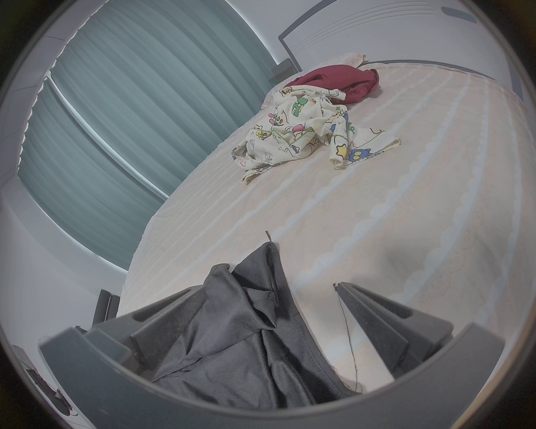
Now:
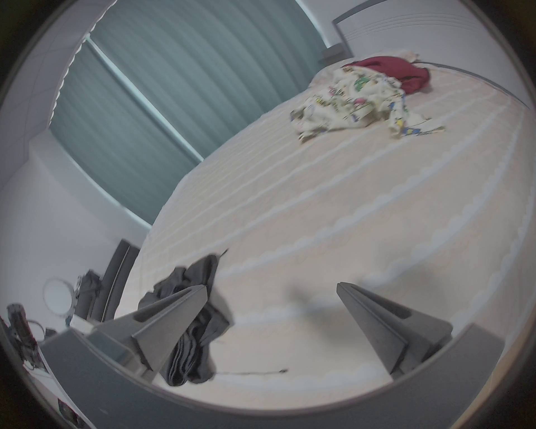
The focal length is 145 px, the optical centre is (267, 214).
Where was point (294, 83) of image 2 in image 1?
[247, 106]
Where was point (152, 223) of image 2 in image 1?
[127, 266]
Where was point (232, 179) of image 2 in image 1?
[188, 228]
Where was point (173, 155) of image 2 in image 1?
[138, 196]
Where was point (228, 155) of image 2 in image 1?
[186, 195]
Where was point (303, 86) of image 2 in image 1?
[257, 107]
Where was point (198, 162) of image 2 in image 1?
[164, 200]
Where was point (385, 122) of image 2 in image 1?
[329, 148]
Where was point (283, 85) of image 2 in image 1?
[237, 109]
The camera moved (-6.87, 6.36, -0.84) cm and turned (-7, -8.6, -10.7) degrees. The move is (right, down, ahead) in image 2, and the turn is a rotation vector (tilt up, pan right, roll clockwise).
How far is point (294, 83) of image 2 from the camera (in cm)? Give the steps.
Same point in image 1: (247, 106)
Lens distortion: too large to triangulate
Estimated depth: about 111.0 cm
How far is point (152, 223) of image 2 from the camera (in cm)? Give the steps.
Same point in image 1: (127, 266)
Lens distortion: too large to triangulate
Estimated depth: about 203.1 cm
